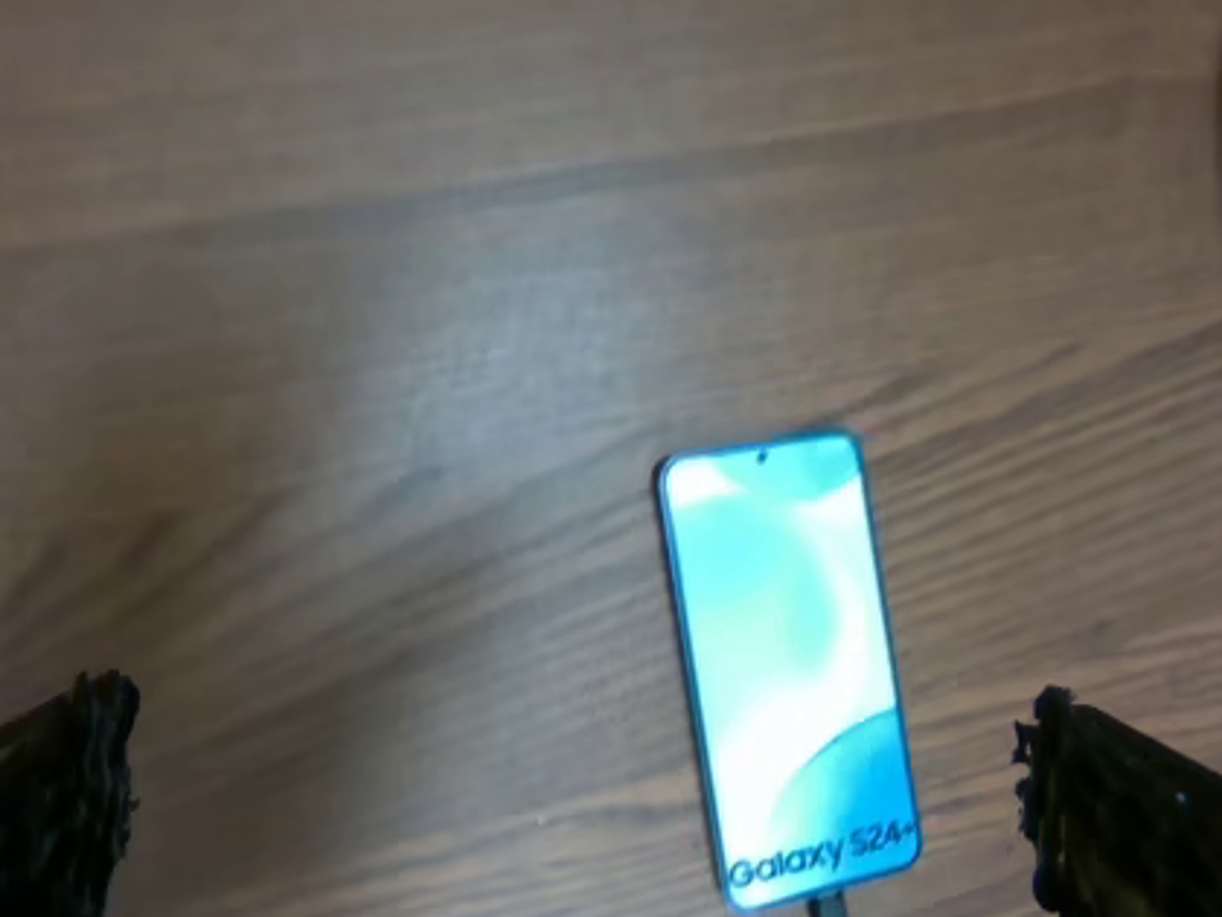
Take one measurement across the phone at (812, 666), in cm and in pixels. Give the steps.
Physical size ~ 7.4 cm
Edge pixels: (687, 686), (891, 654)
Apparent size = sqrt((891 - 687)**2 + (686 - 654)**2) = 206 px
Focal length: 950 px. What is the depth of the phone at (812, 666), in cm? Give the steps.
Depth = focal length * physical size / apparent size = 950 * 7.4 / 206 = 34.1 cm
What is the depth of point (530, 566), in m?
0.311
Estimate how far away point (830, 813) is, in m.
0.322
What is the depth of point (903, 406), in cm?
34.3
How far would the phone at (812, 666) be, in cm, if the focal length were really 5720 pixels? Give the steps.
Depth = focal length * physical size / apparent size = 5720 * 7.4 / 206 = 205.5 cm
